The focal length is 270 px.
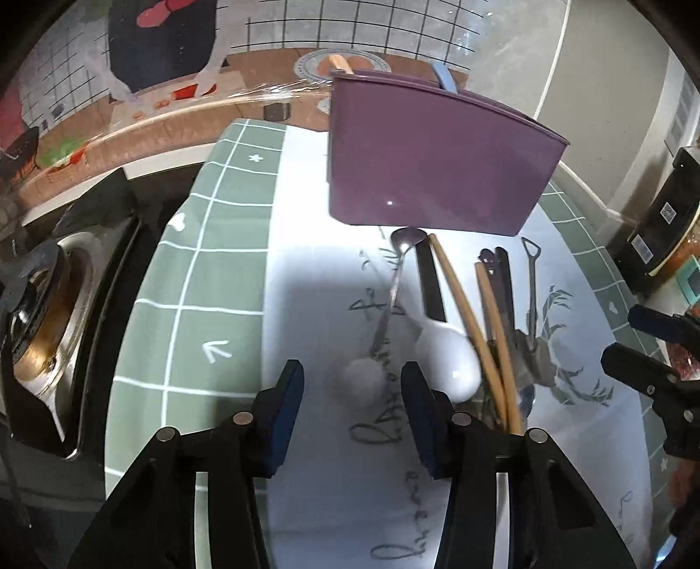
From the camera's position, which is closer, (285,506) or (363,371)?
(285,506)

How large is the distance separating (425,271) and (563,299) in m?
0.135

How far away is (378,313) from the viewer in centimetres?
15.4

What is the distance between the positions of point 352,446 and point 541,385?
0.124m

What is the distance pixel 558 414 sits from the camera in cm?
12.2

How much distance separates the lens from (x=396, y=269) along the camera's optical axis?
0.175 metres

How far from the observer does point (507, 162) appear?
15.3 centimetres

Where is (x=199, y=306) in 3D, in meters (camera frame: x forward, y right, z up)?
(0.134, -0.085, -0.006)

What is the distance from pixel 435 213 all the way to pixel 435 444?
0.166m

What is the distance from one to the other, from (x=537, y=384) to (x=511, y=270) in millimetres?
96

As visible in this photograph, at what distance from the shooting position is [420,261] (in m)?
0.180

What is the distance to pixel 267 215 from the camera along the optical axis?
18.8cm

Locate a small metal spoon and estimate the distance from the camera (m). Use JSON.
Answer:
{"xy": [408, 239], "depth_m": 0.192}

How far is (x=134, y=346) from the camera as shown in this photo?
10.5 centimetres

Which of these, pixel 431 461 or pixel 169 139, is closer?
pixel 431 461

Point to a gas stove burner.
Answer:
(40, 307)

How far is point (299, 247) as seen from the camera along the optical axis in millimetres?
176

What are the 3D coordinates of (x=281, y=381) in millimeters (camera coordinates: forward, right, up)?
(97, -26, -32)

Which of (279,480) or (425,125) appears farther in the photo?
(425,125)
